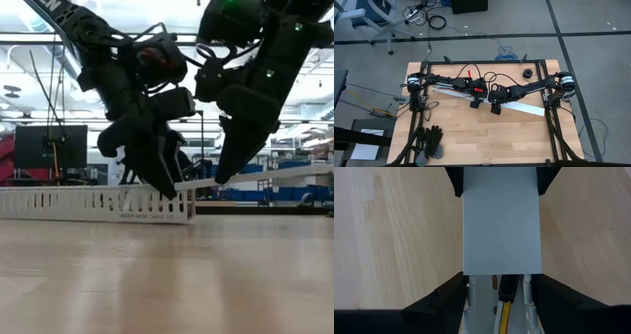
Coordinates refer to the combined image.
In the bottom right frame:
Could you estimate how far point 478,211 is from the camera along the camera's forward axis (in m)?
0.10

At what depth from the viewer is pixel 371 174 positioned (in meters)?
0.19

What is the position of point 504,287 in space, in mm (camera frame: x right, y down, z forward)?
(16, 27, 112)

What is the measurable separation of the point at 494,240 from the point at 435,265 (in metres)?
0.09

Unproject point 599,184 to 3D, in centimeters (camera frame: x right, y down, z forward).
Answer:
(12.1, -7.2, 15.6)

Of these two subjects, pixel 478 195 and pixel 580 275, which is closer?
pixel 478 195

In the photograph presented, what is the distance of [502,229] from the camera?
0.314 feet

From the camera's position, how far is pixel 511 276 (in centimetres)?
11.0

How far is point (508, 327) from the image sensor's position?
0.444 ft

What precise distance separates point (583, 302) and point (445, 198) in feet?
0.53

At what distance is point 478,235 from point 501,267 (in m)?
0.03

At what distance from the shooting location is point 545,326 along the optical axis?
82 millimetres

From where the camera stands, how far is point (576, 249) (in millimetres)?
146

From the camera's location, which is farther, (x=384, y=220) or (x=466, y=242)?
(x=384, y=220)

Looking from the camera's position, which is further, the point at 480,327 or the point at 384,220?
the point at 384,220

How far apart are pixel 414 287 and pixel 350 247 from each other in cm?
9.6

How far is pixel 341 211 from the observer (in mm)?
185
